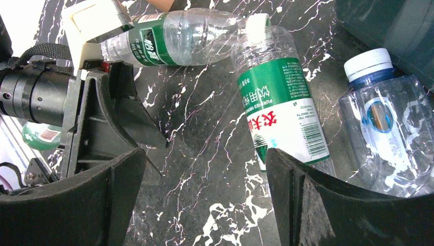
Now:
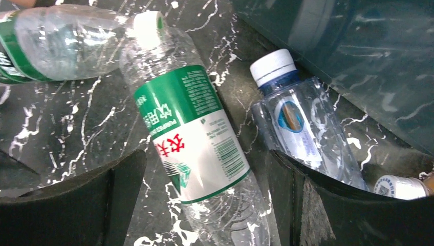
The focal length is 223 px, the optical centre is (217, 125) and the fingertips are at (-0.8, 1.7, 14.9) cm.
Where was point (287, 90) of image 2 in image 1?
[381, 86]
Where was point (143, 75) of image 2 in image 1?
[248, 62]
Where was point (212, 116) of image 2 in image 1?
[303, 101]
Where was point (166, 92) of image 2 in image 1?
[267, 77]
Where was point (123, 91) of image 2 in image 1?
[223, 79]
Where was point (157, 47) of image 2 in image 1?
[263, 41]
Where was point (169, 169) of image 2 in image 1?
[258, 141]
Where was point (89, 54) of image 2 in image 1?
[204, 47]
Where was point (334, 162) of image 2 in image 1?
[424, 168]
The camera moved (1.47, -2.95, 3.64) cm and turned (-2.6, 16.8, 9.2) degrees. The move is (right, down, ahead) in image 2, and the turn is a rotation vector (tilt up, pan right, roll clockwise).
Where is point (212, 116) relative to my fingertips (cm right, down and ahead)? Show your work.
Match in image 1: (303, 101)
Lens distortion: small
With the camera's turn undone = (303, 101) rotated by (2.6, -16.8, -9.2) degrees = (229, 85)
Parallax in y = 85 - 116 = -31 px
Pixels from centre = 85 - 125 = -40 px
Depth = (focal length * move down - pixels from centre * move ahead) / parallax = (223 * (-2.95) - (-40) * 3.64) / (-31) = (-657.85 - (-145.6)) / (-31) = -512.25 / (-31) = 16.5 cm
Right of the camera = (x - centre x) * depth / focal length = (212 - 217) * 16.5 / 223 = -0.4 cm
Down from the camera = (y - centre y) * depth / focal length = (116 - 125) * 16.5 / 223 = -0.7 cm
Offset = (right, down, depth) - fingertips = (-0.4, -0.7, 16.5) - (-0.8, 1.7, 14.9) = (0.4, -2.4, 1.6) cm
Is that point where the fingertips would close? no
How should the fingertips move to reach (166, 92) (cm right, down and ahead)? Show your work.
Match in image 1: (267, 77)
Lens distortion: small
With the camera's turn undone = (267, 77) rotated by (2.6, -16.8, -9.2) degrees = (192, 65)
Parallax in y = 65 - 92 = -27 px
Pixels from centre = 65 - 125 = -60 px
Depth = (focal length * move down - pixels from centre * move ahead) / parallax = (223 * (-2.95) - (-60) * 3.64) / (-27) = (-657.85 - (-218.4)) / (-27) = -439.45 / (-27) = 16.3 cm
Right of the camera = (x - centre x) * depth / focal length = (166 - 217) * 16.3 / 223 = -3.7 cm
Down from the camera = (y - centre y) * depth / focal length = (92 - 125) * 16.3 / 223 = -2.4 cm
Offset = (right, down, depth) - fingertips = (-3.7, -2.4, 16.3) - (-0.8, 1.7, 14.9) = (-2.9, -4.1, 1.4) cm
Is that point where the fingertips would close? no
